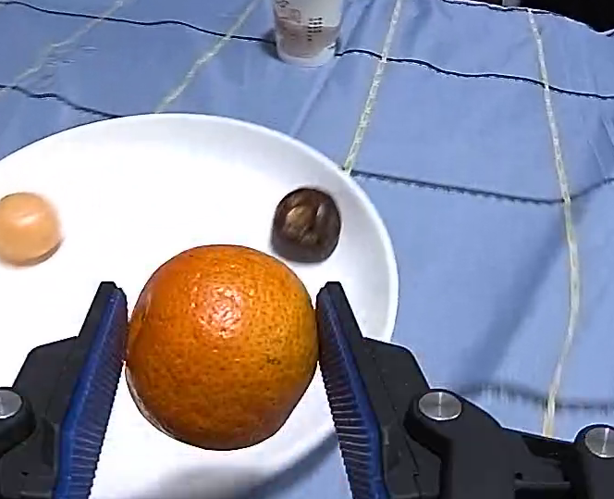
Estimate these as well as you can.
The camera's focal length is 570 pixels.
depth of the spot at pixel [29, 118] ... 41.5 cm
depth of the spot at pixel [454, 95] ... 46.5 cm
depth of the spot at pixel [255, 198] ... 34.8 cm
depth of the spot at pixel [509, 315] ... 29.6 cm
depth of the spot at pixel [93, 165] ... 34.7 cm
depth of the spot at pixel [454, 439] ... 7.4 cm
